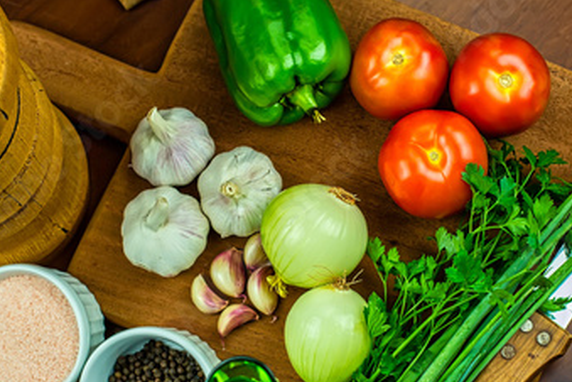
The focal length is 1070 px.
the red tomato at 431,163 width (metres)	0.066
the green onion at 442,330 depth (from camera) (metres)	0.661
